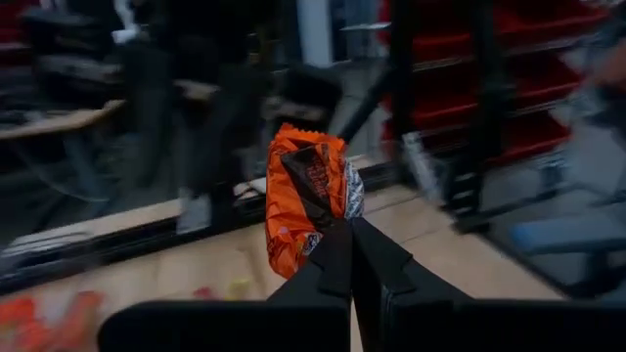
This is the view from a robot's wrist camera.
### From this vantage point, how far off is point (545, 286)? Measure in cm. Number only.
39.1

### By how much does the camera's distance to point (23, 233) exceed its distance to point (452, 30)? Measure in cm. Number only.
70.8

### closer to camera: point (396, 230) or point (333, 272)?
point (333, 272)

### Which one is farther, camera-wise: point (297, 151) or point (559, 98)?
point (559, 98)

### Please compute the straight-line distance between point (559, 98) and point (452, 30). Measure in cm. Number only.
95.2

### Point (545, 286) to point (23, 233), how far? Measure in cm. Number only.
287.2

